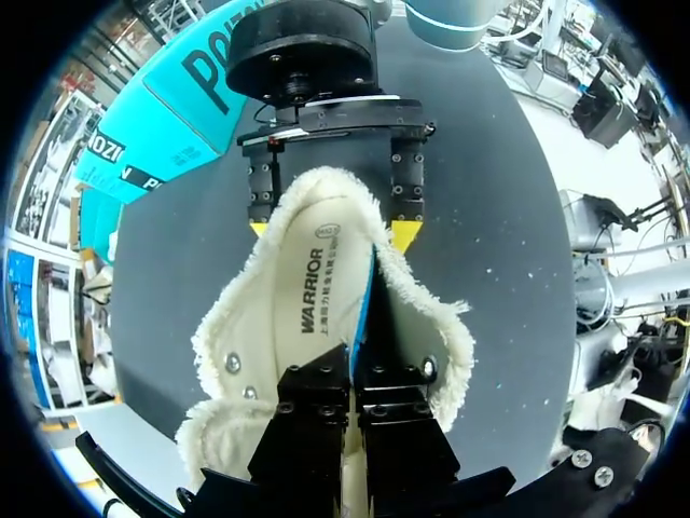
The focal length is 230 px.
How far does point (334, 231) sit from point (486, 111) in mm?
238

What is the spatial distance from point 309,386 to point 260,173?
0.453ft

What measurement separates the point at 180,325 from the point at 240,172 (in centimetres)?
17.5

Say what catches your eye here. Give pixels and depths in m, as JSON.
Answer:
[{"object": "cream insole", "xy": [312, 292], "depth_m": 0.126}]

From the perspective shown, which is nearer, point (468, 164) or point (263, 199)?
point (263, 199)

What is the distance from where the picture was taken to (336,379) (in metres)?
0.077

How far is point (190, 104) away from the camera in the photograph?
14.9 centimetres

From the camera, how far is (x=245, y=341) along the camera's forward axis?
0.096 metres

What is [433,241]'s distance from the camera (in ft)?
0.556

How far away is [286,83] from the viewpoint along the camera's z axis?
0.079 m

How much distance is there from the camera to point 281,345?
0.116 meters

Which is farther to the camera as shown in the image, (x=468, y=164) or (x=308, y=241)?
(x=468, y=164)

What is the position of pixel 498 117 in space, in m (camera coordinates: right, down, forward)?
(0.175, -0.176, 0.185)

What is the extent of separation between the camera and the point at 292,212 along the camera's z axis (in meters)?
0.148

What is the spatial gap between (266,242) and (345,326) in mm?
69

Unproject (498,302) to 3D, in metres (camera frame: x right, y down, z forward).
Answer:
(0.119, 0.030, 0.155)

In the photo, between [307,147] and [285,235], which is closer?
[285,235]

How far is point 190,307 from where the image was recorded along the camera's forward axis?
7.34 inches
